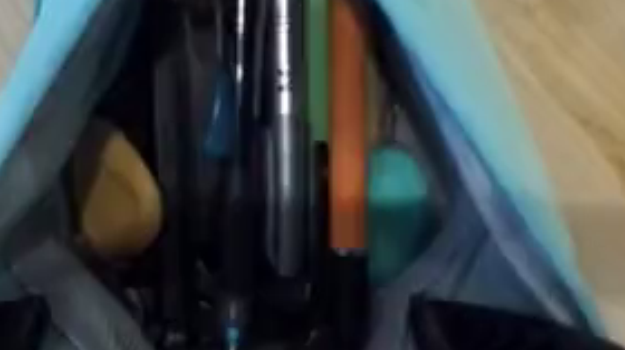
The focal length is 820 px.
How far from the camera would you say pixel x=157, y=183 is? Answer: 21.9 cm
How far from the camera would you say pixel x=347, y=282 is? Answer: 22.4 cm
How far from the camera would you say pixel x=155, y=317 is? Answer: 21.1 cm
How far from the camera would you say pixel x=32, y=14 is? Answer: 25.4 cm
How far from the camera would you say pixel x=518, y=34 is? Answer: 26.3 cm
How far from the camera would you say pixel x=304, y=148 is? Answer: 22.0 cm
